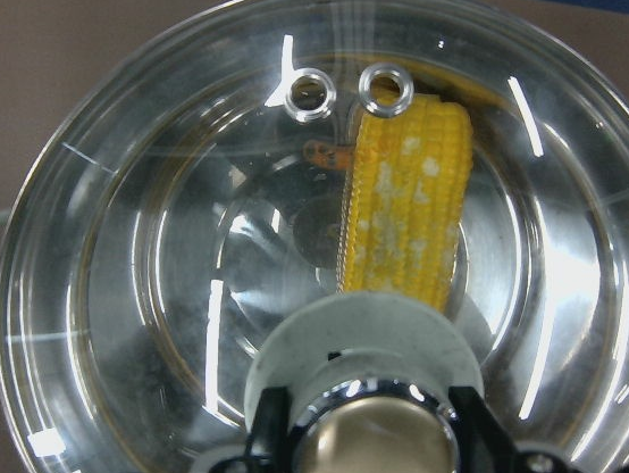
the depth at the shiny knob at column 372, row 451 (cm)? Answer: 13.0
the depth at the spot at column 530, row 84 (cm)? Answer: 17.8
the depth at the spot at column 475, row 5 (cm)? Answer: 16.8
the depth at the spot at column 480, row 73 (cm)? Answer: 18.1
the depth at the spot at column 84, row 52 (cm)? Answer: 29.6
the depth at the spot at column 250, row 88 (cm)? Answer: 19.7
